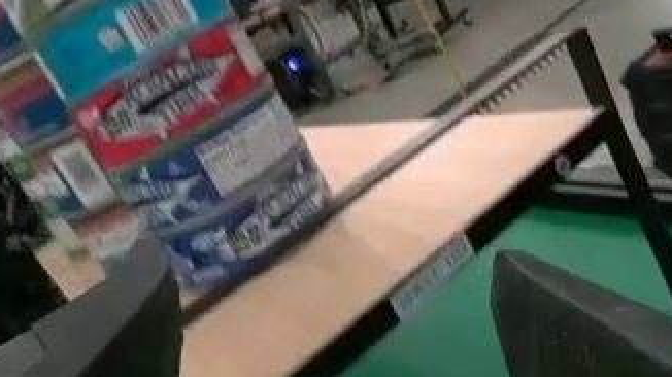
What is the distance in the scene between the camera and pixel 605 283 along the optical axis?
412 mm

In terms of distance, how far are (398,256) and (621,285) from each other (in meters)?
0.22

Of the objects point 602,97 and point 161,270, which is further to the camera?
point 602,97

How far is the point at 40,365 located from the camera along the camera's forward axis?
65 millimetres

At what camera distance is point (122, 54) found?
0.795 ft

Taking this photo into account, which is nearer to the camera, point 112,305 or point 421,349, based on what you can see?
point 112,305

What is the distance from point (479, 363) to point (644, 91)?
76.48 inches

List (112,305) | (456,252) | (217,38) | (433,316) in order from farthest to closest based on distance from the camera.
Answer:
1. (433,316)
2. (217,38)
3. (456,252)
4. (112,305)

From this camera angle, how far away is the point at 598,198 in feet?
1.61

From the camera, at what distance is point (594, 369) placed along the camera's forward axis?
0.268 feet

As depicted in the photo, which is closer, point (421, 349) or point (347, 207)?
point (347, 207)

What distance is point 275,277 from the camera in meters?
0.26

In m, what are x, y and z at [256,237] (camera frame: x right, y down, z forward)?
(-0.033, 0.020, 0.271)

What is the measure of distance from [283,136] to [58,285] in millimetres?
194

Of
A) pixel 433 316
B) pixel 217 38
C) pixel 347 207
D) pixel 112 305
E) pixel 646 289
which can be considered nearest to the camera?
pixel 112 305

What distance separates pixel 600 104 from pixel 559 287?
199mm

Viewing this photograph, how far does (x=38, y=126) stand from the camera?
32.1 cm

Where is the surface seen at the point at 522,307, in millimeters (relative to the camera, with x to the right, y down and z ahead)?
(27, 17, 99)

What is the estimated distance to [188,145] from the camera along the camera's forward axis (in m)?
0.26

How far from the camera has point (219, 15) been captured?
261 mm

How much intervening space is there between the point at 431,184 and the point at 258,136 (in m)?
0.07

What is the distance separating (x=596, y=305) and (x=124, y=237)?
0.969 ft

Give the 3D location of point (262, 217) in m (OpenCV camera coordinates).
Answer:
(-0.030, 0.012, 0.270)
